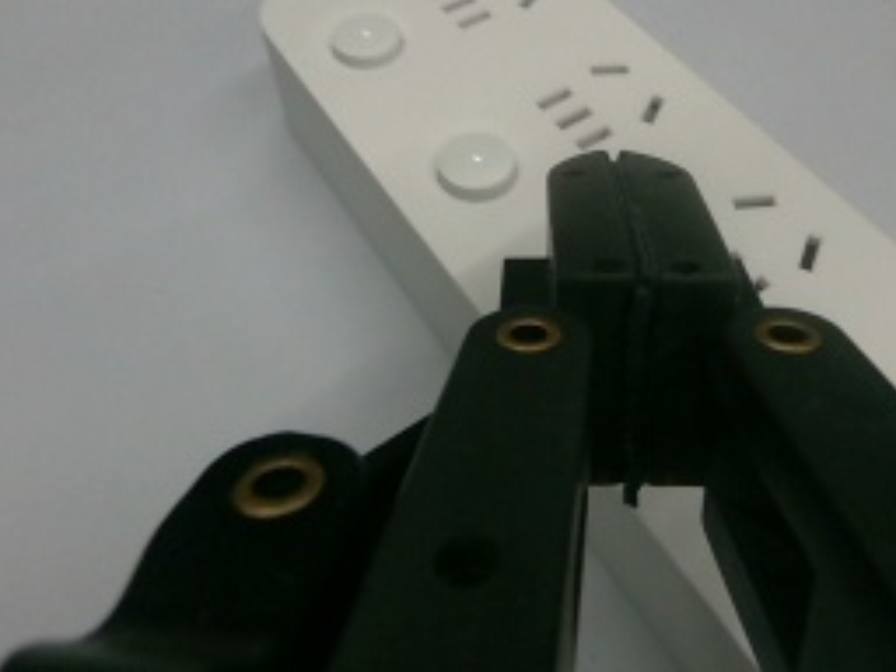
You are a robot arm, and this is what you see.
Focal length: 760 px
sensor-to-round white button distance (centimeters) ... 14
lens-to-power strip distance (centimeters) ... 16
